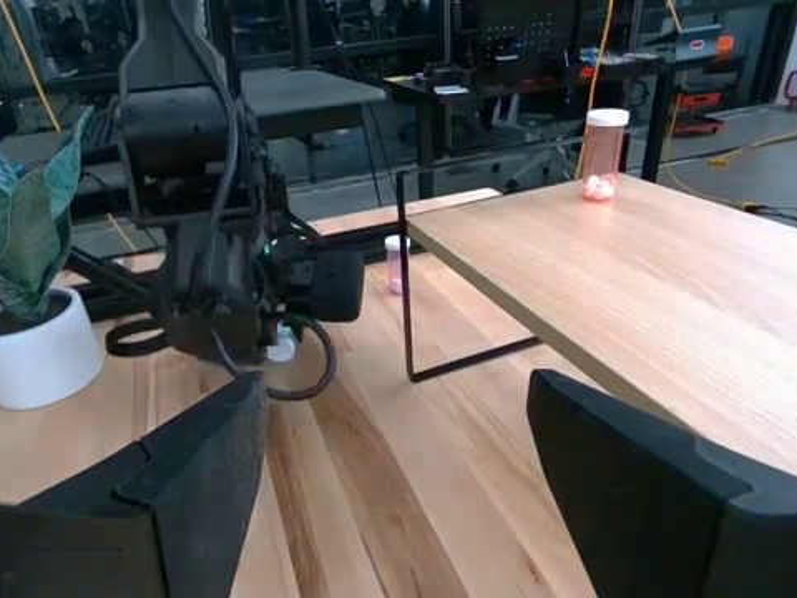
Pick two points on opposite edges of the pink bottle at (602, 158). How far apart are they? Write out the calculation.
Physical span ≈ 6.3 cm
Endpoints: (598, 199), (609, 109)
Span in the image = √((609 − 598)² + (199 − 109)²) = 91 px
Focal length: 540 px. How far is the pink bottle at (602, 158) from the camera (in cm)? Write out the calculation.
Distance from the camera = focal length × physical span ÷ span in the image = 540 × 6.3 ÷ 91 = 37.4 cm
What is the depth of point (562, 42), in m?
2.231
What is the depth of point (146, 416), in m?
0.450
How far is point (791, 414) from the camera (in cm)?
19.0
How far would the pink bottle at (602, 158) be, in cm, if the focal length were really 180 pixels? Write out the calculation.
Distance from the camera = focal length × physical span ÷ span in the image = 180 × 6.3 ÷ 91 = 12.5 cm
